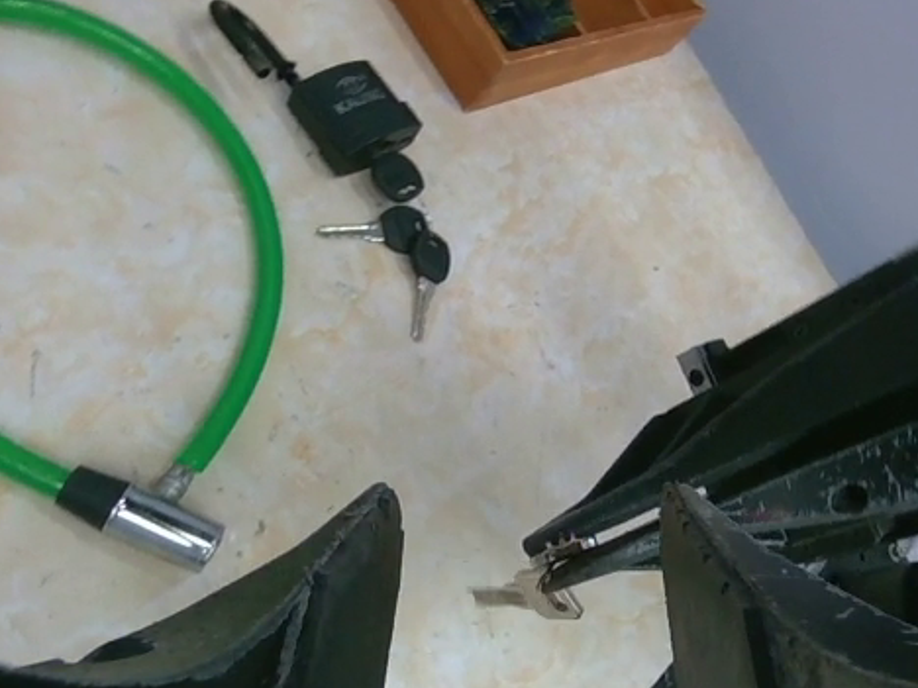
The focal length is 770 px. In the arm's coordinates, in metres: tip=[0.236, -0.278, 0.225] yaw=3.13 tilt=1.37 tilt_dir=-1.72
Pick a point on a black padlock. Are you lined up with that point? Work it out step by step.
Black padlock: at (356, 112)
Spot straight below the gripper: (252, 649)
Offset right in the image ≈ 0.001 m
Offset up in the image ≈ 0.267 m
Image right, in the arm's axes = (cos(yaw), sin(yaw)) = (cos(3.13), sin(3.13)) = (-1.000, 0.012)
Image up, in the arm's axes = (-sin(yaw), cos(yaw)) = (-0.012, -1.000)
Move = offset right · image right + offset up · image up = 0.001 · (-1.000, 0.012) + 0.267 · (-0.012, -1.000) = (-0.004, -0.267) m
Target = tip + move = (0.236, -0.278) + (-0.004, -0.267) = (0.232, -0.545) m
Distance to move = √((-0.004)² + (-0.267)²) = 0.267 m
Lined up (within 0.02 m)? 0.267 ≥ 0.02, so no
